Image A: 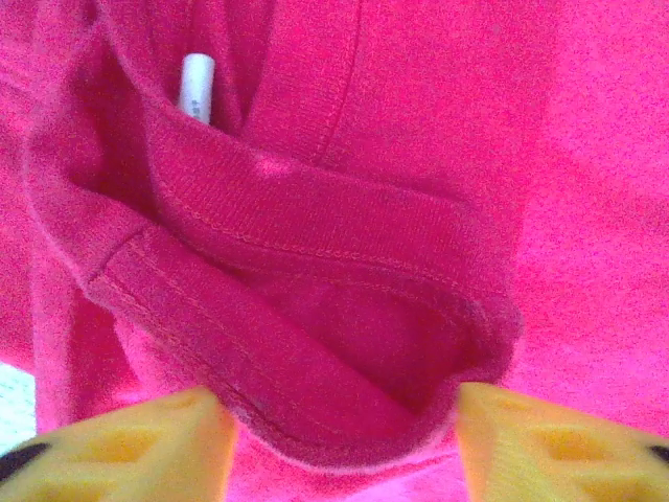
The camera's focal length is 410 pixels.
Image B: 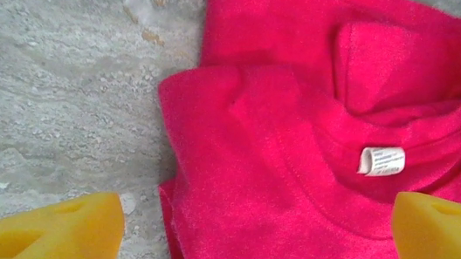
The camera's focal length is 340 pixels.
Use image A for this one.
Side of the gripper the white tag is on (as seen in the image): left
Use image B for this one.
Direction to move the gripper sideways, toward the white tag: right.
